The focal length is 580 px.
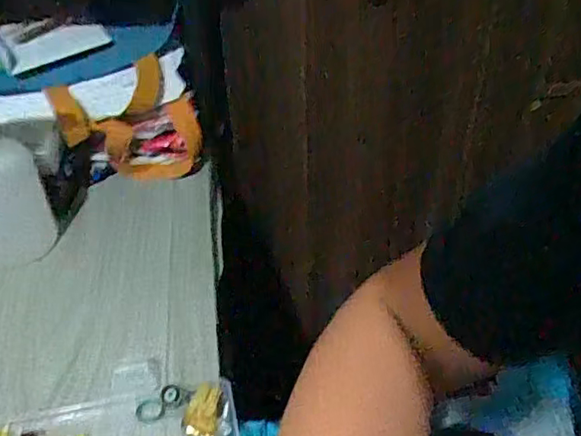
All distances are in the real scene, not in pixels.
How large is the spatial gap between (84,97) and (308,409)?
41.6 centimetres

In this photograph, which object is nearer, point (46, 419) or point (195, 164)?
point (46, 419)

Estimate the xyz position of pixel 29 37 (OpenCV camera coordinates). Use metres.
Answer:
(-0.269, -0.185, 0.595)

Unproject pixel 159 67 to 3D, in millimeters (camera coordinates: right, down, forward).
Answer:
(-135, -155, 595)

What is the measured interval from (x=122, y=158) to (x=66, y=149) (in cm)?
6.0

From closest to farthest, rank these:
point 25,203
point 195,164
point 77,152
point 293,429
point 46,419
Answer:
1. point 293,429
2. point 46,419
3. point 25,203
4. point 77,152
5. point 195,164

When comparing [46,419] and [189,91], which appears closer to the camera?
[46,419]

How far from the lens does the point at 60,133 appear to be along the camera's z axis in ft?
1.853

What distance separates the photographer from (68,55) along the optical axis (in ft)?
1.921

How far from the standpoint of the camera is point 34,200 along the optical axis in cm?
52.2

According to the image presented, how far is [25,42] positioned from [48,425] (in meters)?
0.376

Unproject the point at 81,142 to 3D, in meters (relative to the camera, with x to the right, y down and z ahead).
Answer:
(-0.209, -0.076, 0.576)

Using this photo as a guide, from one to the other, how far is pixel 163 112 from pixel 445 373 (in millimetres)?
415

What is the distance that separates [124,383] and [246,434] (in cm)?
9.5

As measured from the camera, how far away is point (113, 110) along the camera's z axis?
23.17 inches

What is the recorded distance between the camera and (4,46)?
0.565 metres

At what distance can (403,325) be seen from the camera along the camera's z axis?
306 mm

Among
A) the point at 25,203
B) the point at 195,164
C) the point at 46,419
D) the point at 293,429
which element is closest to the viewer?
the point at 293,429

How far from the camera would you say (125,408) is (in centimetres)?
40.9

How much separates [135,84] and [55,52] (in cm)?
8.5

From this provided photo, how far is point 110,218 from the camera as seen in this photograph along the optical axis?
590mm

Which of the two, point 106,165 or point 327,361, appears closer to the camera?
point 327,361

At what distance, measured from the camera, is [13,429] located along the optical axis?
0.393 meters
